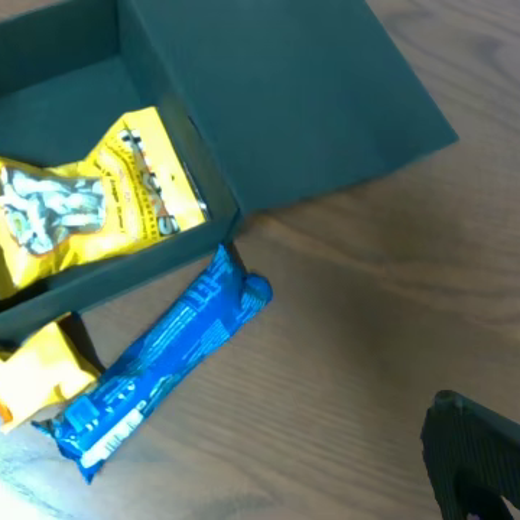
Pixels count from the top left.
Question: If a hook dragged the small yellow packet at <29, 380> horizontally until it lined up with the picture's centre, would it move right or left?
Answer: right

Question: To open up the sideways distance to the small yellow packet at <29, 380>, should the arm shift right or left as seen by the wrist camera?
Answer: right

